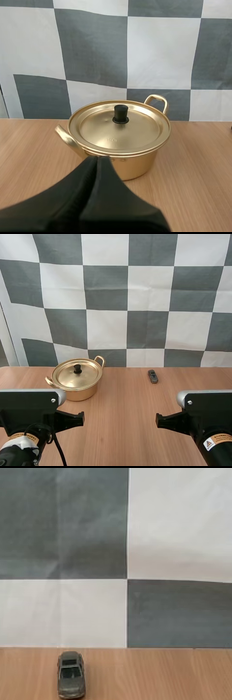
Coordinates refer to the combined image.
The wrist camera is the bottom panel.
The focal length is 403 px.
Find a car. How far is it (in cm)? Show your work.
Location: (70, 676)
Endpoints: (57, 676), (84, 676)
Span in the image = 84 - 57 = 27 px
True span ≈ 2.5 cm
Distance from the camera = focal length × true span / span in the image = 403 × 2.5 / 27 = 37.3 cm
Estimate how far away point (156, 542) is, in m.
0.428
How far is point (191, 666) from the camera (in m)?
0.433
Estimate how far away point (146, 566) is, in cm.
44.1
